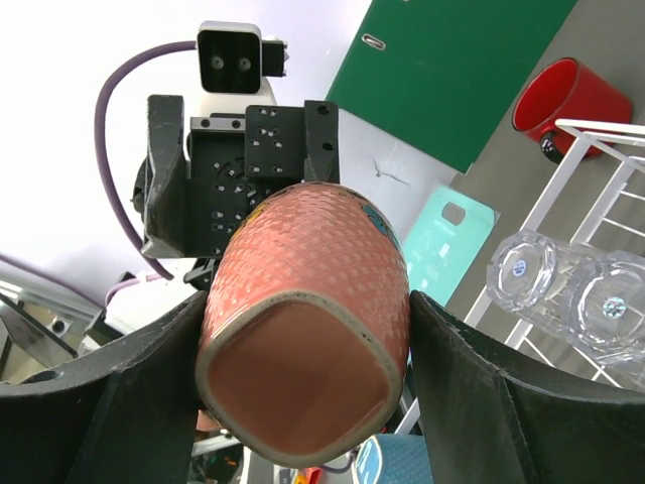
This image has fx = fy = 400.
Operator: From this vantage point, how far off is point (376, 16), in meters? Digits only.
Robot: 0.629
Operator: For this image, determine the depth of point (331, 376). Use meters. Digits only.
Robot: 0.110
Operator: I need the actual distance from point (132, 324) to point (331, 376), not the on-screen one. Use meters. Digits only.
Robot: 0.433
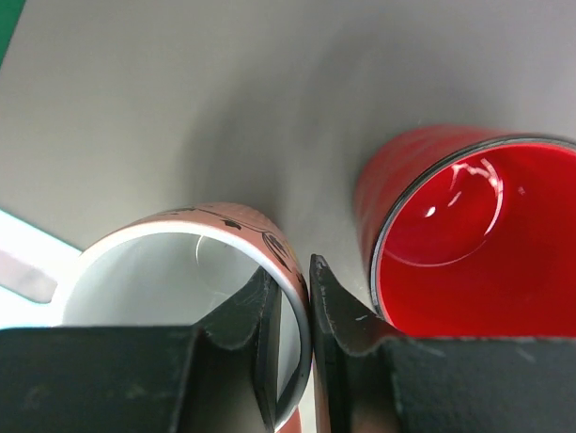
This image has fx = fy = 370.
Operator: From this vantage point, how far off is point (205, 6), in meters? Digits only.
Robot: 0.174
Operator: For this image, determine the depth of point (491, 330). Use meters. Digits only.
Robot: 0.149
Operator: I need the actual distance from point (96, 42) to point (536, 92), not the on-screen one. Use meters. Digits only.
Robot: 0.218
